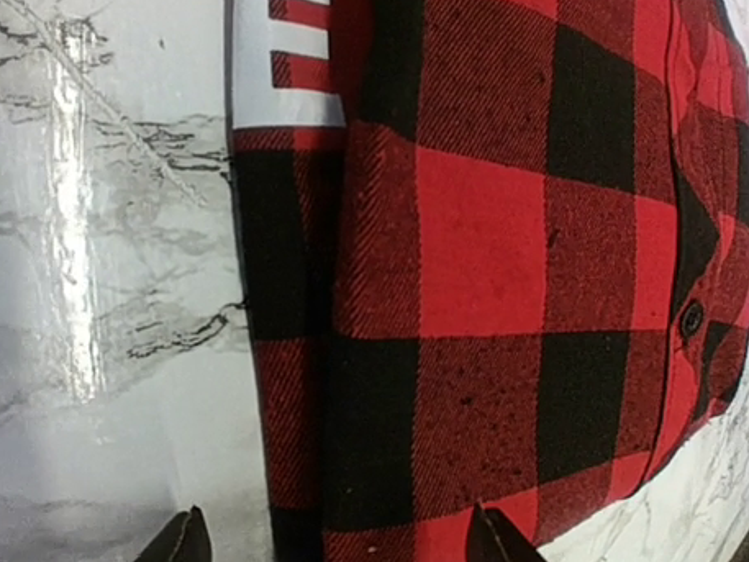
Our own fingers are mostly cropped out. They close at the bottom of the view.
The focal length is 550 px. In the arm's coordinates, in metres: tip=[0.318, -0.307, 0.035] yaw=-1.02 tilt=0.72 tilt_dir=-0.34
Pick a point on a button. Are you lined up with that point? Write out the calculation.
Button: at (692, 318)
Spot straight below the gripper: (282, 500)
Error right in the picture ~ 0.136 m
Error up in the picture ~ 0.029 m
Picture right, in the arm's axes = (cos(yaw), sin(yaw)) = (cos(-1.02), sin(-1.02)) = (0.523, -0.852)
Picture up, in the arm's axes = (-sin(yaw), cos(yaw)) = (0.852, 0.523)
Move = error right * picture right + error up * picture up = 0.136 * (0.523, -0.852) + 0.029 * (0.852, 0.523) = (0.096, -0.101) m
Target = tip + move = (0.318, -0.307) + (0.096, -0.101) = (0.414, -0.408) m
Length of the move = sqrt(0.096**2 + (-0.101)**2) = 0.139 m
Lined up (within 0.02 m)? 0.139 >= 0.02, so no
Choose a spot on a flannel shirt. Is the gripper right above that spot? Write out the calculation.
Flannel shirt: at (495, 158)
Spot straight below the gripper: (282, 500)
Error right in the picture ~ 0.044 m
Error up in the picture ~ 0.074 m
Picture right, in the arm's axes = (cos(yaw), sin(yaw)) = (cos(-1.02), sin(-1.02)) = (0.523, -0.852)
Picture up, in the arm's axes = (-sin(yaw), cos(yaw)) = (0.852, 0.523)
Move = error right * picture right + error up * picture up = 0.044 * (0.523, -0.852) + 0.074 * (0.852, 0.523) = (0.086, 0.001) m
Target = tip + move = (0.318, -0.307) + (0.086, 0.001) = (0.404, -0.306) m
Length of the move = sqrt(0.086**2 + 0.001**2) = 0.086 m
Lined up (within 0.02 m)? 0.086 >= 0.02, so no
